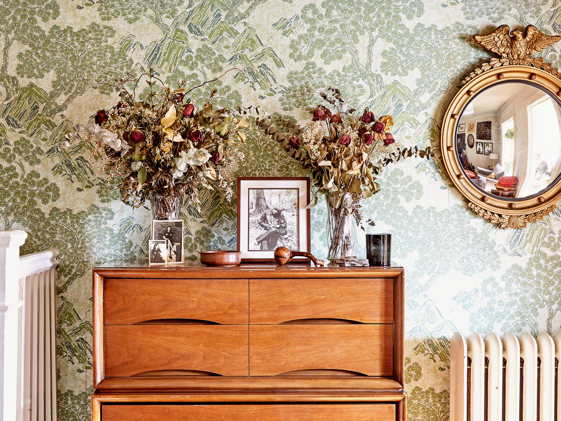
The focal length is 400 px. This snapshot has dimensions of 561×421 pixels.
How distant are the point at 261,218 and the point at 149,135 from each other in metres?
0.59

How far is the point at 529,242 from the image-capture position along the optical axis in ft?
6.56

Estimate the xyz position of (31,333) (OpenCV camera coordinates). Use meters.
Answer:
(-1.08, 0.53, 1.72)

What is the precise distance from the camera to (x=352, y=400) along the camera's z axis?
1506 mm

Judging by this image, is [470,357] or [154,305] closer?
[154,305]

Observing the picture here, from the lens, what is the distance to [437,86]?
199cm

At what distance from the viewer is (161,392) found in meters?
1.49

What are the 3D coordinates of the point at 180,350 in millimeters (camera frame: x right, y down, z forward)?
(-376, 525, 1511)

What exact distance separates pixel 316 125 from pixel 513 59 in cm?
108

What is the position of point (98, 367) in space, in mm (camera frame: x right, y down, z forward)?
(-671, 578, 1473)

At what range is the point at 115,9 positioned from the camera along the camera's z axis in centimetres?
194

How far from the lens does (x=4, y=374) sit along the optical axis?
130 centimetres

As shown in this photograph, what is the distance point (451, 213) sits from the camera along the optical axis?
6.53 feet

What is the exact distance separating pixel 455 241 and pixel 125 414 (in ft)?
5.35

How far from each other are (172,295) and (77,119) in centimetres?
105

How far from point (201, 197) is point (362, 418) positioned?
3.83ft

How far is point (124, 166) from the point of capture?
5.24 ft

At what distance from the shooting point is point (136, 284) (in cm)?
151

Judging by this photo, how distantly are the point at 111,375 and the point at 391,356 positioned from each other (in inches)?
41.8

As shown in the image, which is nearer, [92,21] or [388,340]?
[388,340]

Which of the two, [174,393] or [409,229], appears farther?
[409,229]
